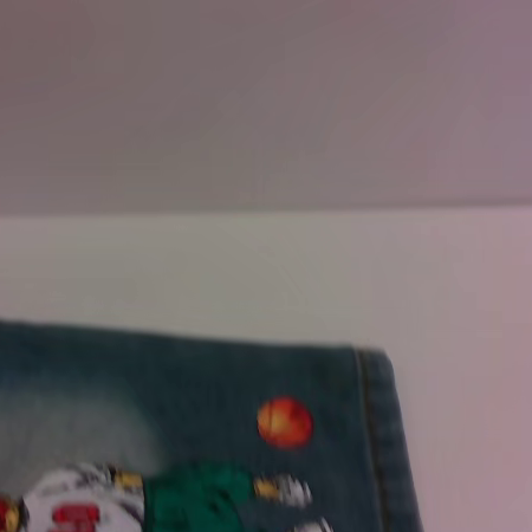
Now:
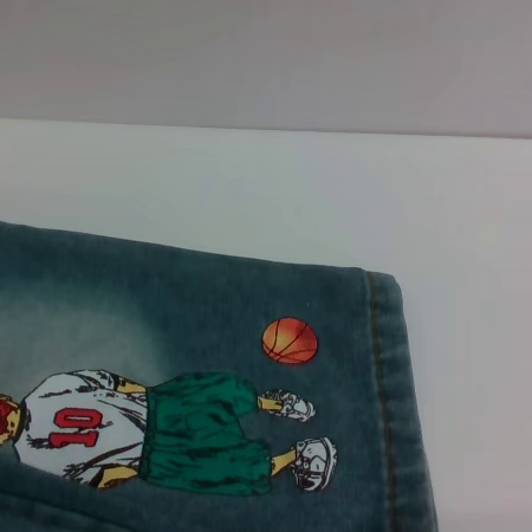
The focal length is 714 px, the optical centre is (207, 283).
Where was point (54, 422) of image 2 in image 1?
[52, 519]
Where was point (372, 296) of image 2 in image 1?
[364, 372]
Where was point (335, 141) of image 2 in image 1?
[321, 217]
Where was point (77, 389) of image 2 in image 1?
[74, 484]
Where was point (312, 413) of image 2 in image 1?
[309, 495]
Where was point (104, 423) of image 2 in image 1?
[102, 518]
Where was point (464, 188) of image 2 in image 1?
[449, 256]
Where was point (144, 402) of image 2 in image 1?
[141, 495]
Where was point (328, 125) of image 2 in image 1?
[313, 202]
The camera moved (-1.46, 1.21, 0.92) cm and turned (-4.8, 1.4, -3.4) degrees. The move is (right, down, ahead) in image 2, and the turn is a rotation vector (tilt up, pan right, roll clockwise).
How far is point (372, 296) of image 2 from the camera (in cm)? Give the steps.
In image 1: (364, 372)
Lens distortion: small
With the camera's turn undone = (364, 372) rotated by (4.8, -1.4, 3.4) degrees = (341, 320)
Parallax in x = 341 - 372 = -31 px
Pixels from centre = 341 - 207 = 134 px
Depth = (focal length * move right - pixels from centre * move ahead) / parallax = (714 * (-1.46) - 134 * 0.92) / (-31) = (-1042.44 - 123.28) / (-31) = -1165.72 / (-31) = 37.6 cm
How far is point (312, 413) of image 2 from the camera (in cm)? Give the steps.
In image 1: (309, 495)
Lens distortion: small
With the camera's turn undone = (309, 495) rotated by (4.8, -1.4, 3.4) degrees = (279, 436)
Parallax in x = 279 - 312 = -33 px
Pixels from centre = 279 - 207 = 72 px
Depth = (focal length * move right - pixels from centre * move ahead) / parallax = (714 * (-1.46) - 72 * 0.92) / (-33) = (-1042.44 - 66.24) / (-33) = -1108.68 / (-33) = 33.6 cm
